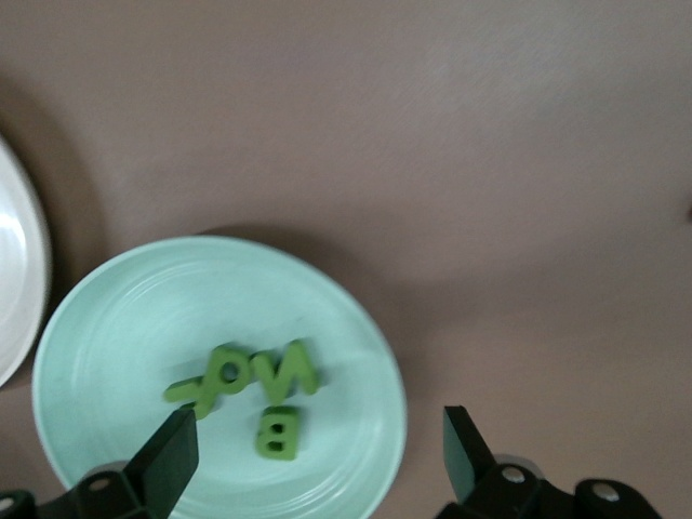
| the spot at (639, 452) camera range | 25 centimetres |
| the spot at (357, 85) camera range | 21 centimetres |
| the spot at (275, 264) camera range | 21 centimetres |
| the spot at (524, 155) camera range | 21 centimetres |
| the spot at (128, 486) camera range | 10 centimetres |
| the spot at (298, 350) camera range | 23 centimetres |
